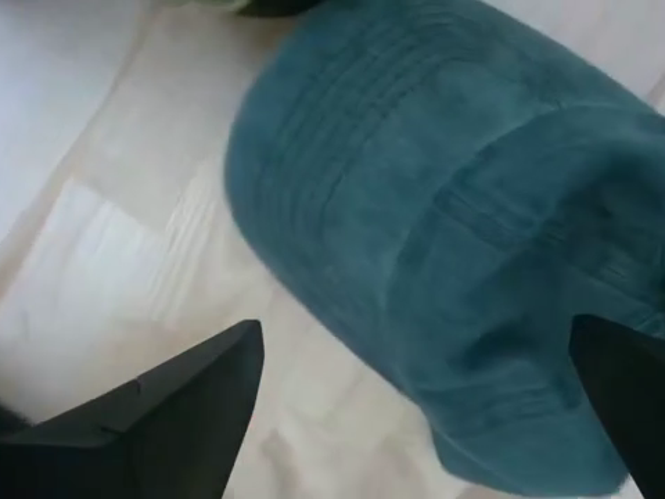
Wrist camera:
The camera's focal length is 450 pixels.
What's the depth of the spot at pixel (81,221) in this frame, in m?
0.22 metres
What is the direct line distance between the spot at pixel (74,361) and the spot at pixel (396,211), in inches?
7 inches
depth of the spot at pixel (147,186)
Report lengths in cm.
21 centimetres
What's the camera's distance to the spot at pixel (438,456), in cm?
21 centimetres
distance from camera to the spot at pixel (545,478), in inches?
6 inches
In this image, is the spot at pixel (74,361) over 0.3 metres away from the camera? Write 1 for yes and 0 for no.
0
